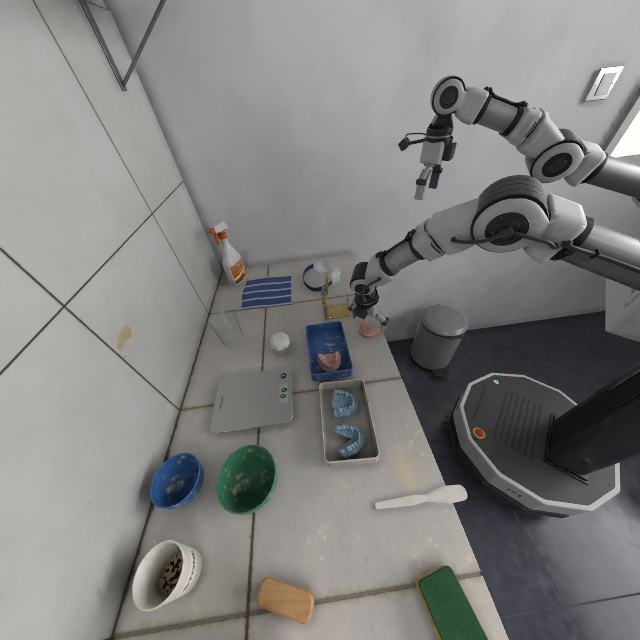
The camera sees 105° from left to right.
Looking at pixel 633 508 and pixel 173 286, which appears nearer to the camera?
pixel 173 286

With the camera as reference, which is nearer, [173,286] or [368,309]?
[368,309]

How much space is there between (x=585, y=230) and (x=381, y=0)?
84.7 cm

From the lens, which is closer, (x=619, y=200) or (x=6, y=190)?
(x=6, y=190)

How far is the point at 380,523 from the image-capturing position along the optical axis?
1.596 ft

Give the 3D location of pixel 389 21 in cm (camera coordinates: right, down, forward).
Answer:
(20.0, -86.1, 69.9)

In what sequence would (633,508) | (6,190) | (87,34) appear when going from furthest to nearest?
(633,508)
(87,34)
(6,190)

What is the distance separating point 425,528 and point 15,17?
3.752ft

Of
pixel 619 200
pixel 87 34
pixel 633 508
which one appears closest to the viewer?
pixel 87 34

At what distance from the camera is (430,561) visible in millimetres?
444

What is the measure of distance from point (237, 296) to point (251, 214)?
13.87 inches

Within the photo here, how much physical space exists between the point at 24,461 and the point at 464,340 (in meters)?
1.982

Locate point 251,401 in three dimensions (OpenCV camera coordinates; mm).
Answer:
(-191, 227, 674)

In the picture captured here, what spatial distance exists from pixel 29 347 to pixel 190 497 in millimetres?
385

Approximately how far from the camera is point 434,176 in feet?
2.413

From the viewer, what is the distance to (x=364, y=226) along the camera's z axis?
1.124 metres

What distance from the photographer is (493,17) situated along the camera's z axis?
2.353 ft

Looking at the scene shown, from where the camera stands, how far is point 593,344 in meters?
1.609

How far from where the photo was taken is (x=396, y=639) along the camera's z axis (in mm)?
386

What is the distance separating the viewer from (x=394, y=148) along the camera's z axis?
0.920 meters

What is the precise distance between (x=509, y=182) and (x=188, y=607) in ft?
2.924

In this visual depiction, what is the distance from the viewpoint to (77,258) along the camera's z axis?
0.443m

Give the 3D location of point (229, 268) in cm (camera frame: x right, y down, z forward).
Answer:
(-38.3, -21.8, 102.7)
